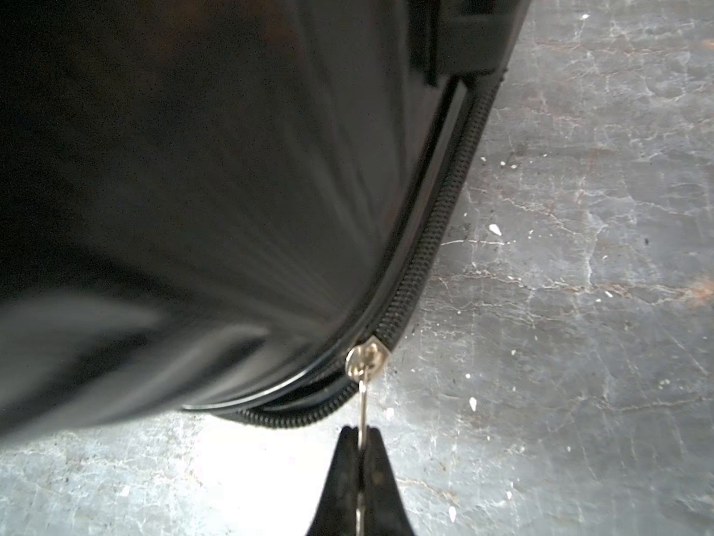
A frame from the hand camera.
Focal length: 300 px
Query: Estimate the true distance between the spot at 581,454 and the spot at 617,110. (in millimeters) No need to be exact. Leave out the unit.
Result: 210
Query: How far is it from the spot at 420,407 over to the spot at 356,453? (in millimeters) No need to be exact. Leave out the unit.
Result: 112
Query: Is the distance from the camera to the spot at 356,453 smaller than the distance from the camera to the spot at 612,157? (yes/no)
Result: Yes
